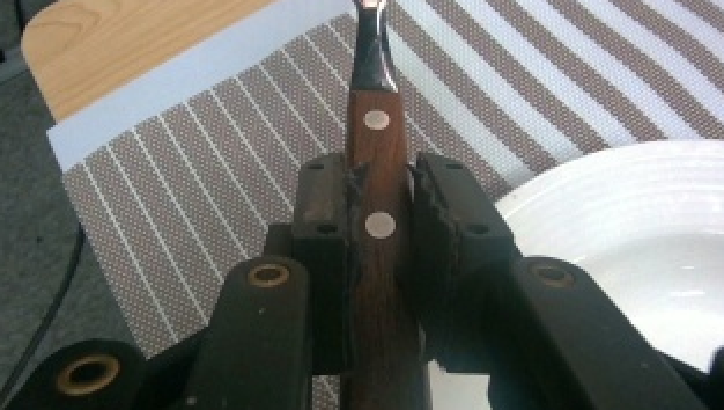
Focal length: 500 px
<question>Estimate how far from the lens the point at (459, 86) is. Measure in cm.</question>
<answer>22.3</answer>
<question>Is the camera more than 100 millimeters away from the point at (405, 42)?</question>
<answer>Yes</answer>
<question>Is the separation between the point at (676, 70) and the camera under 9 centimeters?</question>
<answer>No</answer>
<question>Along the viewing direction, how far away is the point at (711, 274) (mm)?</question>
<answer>176</answer>
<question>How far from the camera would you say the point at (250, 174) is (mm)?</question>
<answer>210</answer>
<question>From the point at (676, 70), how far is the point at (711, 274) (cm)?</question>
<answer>9.6</answer>
